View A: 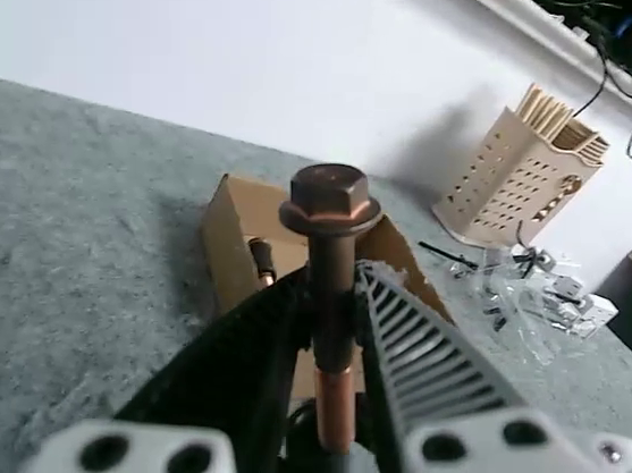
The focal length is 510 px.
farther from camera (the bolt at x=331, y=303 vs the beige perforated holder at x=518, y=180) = beige perforated holder
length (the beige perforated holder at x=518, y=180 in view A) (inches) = 7.6
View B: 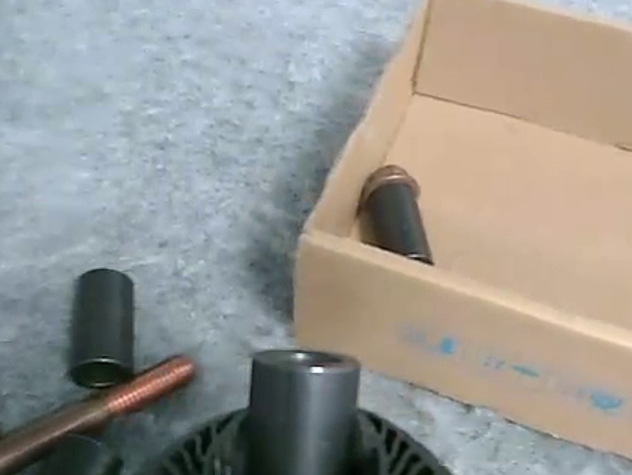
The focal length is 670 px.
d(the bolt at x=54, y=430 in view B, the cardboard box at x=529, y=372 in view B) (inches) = 5.0
